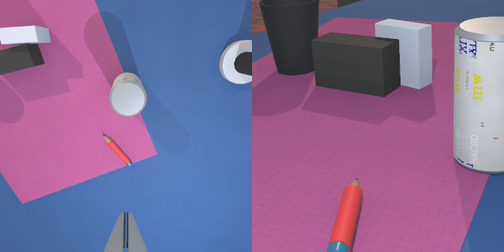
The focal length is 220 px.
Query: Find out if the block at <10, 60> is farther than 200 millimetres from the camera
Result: yes
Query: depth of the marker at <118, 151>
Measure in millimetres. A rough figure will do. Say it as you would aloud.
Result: five hundred forty-two millimetres
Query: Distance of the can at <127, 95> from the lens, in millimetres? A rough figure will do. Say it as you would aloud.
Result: three hundred eighty-seven millimetres
